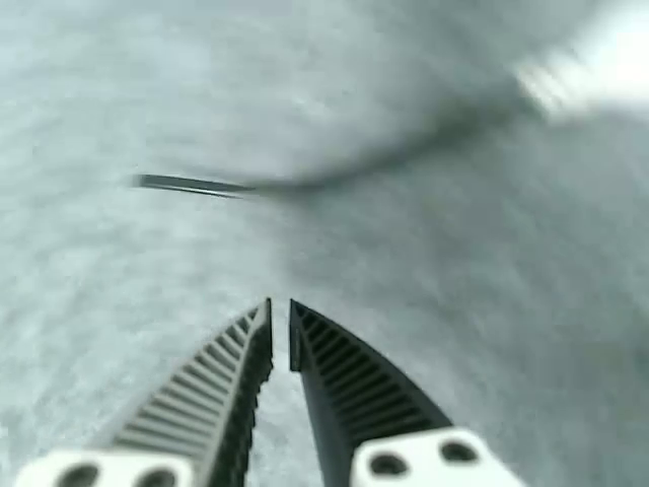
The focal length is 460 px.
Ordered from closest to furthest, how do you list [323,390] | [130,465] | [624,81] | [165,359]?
[130,465]
[323,390]
[624,81]
[165,359]

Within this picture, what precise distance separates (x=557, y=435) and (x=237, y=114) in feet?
0.453

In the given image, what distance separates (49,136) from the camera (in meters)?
0.171

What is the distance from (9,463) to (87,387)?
0.050 metres

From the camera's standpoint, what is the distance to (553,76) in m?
0.128

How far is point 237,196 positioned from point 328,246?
0.116ft

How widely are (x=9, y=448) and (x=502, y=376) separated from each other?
7.33 inches

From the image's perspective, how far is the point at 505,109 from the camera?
5.19 inches

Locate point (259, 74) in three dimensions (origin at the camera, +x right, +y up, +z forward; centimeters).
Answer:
(-2.1, 5.5, 15.0)

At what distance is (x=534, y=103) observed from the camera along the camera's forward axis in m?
0.130

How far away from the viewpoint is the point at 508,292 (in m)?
0.134

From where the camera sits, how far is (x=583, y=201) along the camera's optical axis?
12.8 centimetres

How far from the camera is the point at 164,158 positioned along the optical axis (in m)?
0.160

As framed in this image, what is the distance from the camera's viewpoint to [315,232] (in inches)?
5.81

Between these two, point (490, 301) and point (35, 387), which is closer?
point (490, 301)

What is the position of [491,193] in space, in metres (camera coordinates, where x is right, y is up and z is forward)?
(0.049, 0.015, 0.134)

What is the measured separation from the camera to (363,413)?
0.281 ft

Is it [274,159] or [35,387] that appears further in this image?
[35,387]

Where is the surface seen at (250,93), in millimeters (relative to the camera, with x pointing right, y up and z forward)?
(-23, 49, 151)

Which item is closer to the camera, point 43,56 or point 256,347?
point 256,347

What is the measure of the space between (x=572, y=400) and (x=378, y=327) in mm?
58

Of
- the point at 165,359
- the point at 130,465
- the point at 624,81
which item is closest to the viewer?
the point at 130,465

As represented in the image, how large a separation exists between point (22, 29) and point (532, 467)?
0.229 meters
